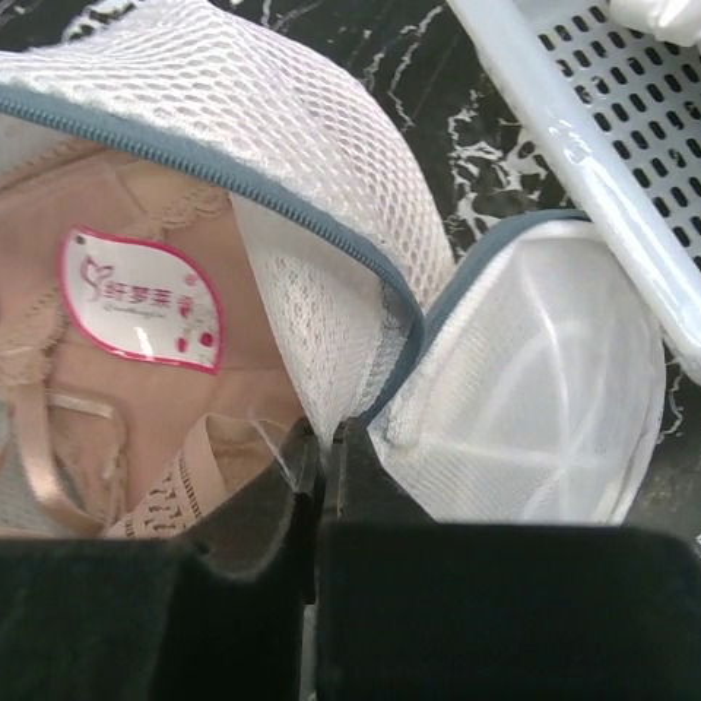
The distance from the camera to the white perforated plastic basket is 18 cm.
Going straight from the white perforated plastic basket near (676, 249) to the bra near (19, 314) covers 19 cm.
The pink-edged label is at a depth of 18 cm.
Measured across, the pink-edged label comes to 3 cm.
